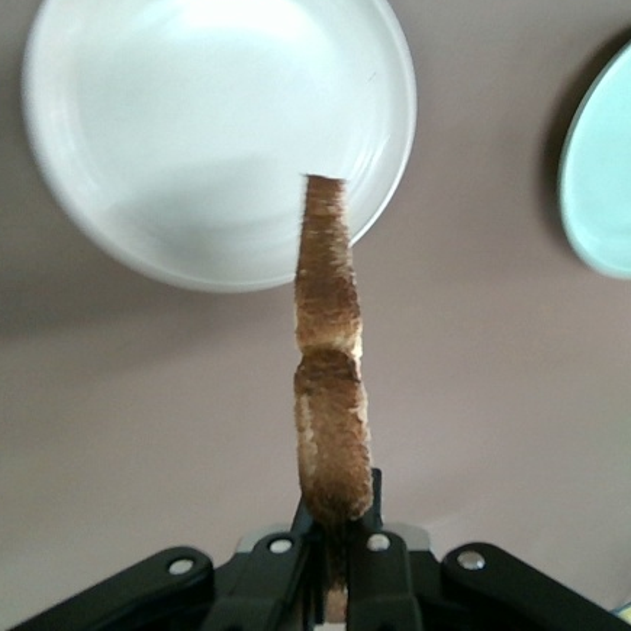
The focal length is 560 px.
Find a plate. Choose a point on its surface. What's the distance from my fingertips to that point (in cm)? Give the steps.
Where the fingertips would meet: pixel (345, 501), depth ≈ 16.4 cm
Plate: pixel (206, 71), depth ≈ 29.3 cm
Forward = object depth - fingertip depth = 29.3 - 16.4 = 12.9 cm
Right of the fingertips ≈ -8.1 cm
Down from the fingertips ≈ -17.6 cm
Total distance = sqrt(forward^2 + right^2 + down^2) = sqrt(12.9^2 + (-8.1)^2 + (-17.6)^2) = 23.3 cm
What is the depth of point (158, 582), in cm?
10.3
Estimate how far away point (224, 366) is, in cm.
39.7
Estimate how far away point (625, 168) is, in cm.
42.6
